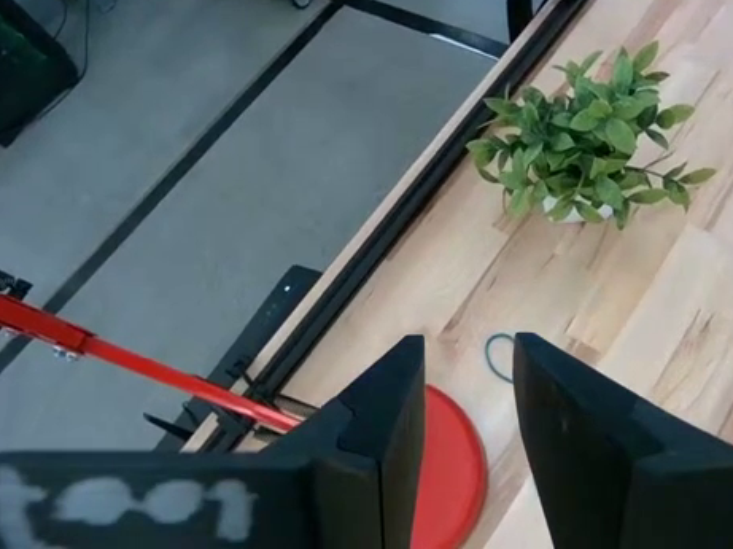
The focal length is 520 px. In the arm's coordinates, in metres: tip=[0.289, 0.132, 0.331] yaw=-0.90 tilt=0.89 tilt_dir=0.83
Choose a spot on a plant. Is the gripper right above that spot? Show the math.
Plant: at (582, 136)
Going straight down, the gripper lands at: (525, 511)
Gap right in the image ≈ 0.072 m
Gap up in the image ≈ 0.243 m
Image right, in the arm's axes = (cos(yaw), sin(yaw)) = (cos(-0.90), sin(-0.90)) = (0.622, -0.783)
Image up, in the arm's axes = (-sin(yaw), cos(yaw)) = (0.783, 0.622)
Move = gap right · image right + gap up · image up = 0.072 · (0.622, -0.783) + 0.243 · (0.783, 0.622) = (0.235, 0.095) m
New position = tip + move = (0.289, 0.132) + (0.235, 0.095) = (0.524, 0.227) m
Length of the move = √(0.235² + 0.095²) = 0.253 m
Lined up (within 0.02 m)? 0.253 ≥ 0.02, so no
